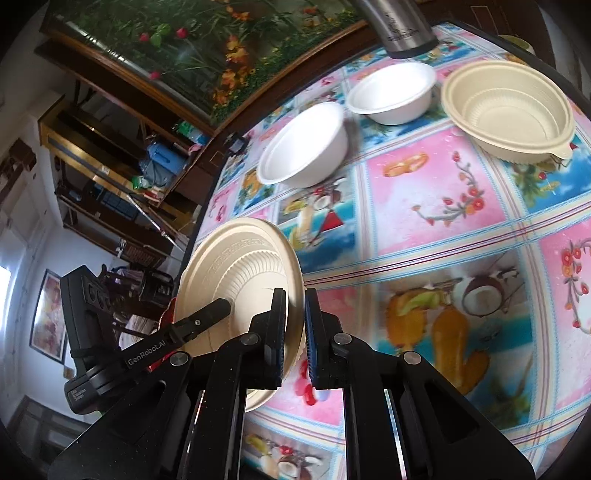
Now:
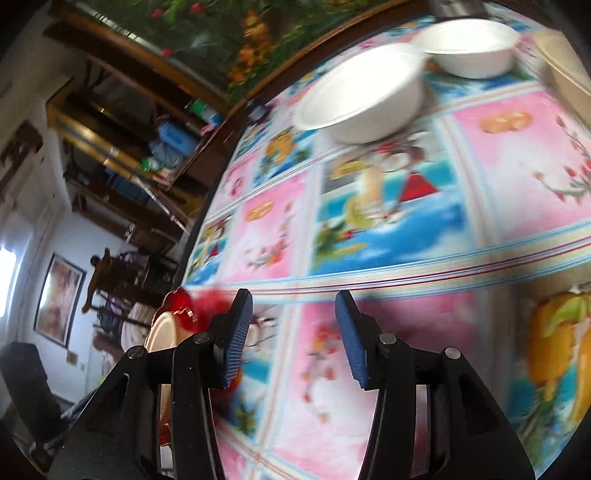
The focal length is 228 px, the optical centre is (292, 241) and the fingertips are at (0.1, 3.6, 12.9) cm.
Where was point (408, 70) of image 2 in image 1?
[331, 135]
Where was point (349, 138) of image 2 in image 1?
[293, 186]
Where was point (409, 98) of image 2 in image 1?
[334, 154]
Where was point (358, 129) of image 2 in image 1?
[299, 180]
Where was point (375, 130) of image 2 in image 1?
[308, 182]
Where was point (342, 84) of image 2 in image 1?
[289, 142]
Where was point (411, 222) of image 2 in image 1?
[325, 245]
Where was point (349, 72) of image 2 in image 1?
[295, 131]
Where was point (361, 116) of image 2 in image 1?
[298, 174]
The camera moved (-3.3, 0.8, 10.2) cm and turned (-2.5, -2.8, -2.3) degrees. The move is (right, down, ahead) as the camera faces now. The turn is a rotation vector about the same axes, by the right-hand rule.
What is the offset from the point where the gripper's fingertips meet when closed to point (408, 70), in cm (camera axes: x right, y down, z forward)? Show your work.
Same point in image 1: (331, 135)
Lens distortion: too large to triangulate
Estimated depth ~ 15.4 cm
Right of the camera ~ 11.3 cm
Down from the camera ~ -16.7 cm
From the fingertips = (right, down, depth) - fingertips = (11.3, -16.7, 15.4) - (0.1, 3.6, 12.9) = (11.2, -20.3, 2.5) cm
Between the fingers? no
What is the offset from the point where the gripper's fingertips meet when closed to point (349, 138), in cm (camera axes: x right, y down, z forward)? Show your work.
Same point in image 1: (293, 186)
Lens distortion: too large to triangulate
Estimated depth ~ 18.8 cm
Right of the camera ~ 5.1 cm
Down from the camera ~ -9.3 cm
From the fingertips = (right, down, depth) - fingertips = (5.1, -9.3, 18.8) - (0.1, 3.6, 12.9) = (5.0, -12.9, 5.9) cm
Between the fingers? no
